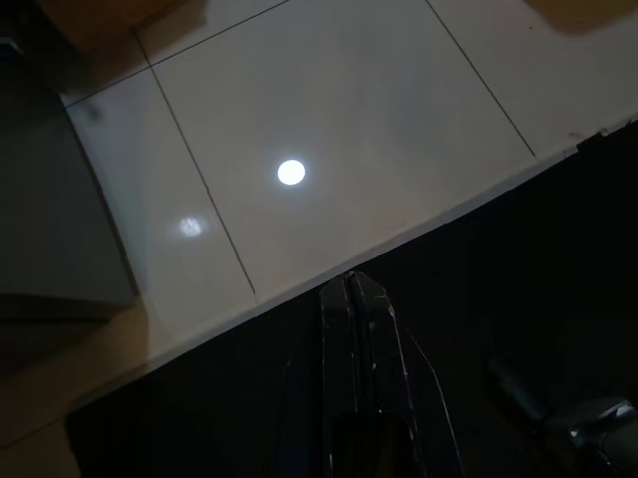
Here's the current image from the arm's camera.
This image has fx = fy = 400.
The z-distance from the camera to the point at (213, 373) is seven hundred thirty millimetres.
The z-distance from the camera to the point at (263, 56) is eight hundred sixty-two millimetres.
The z-distance from the camera to the point at (355, 182) is eight hundred three millimetres.
The z-distance from the camera to the point at (391, 18) is eight hundred sixty-six millimetres.
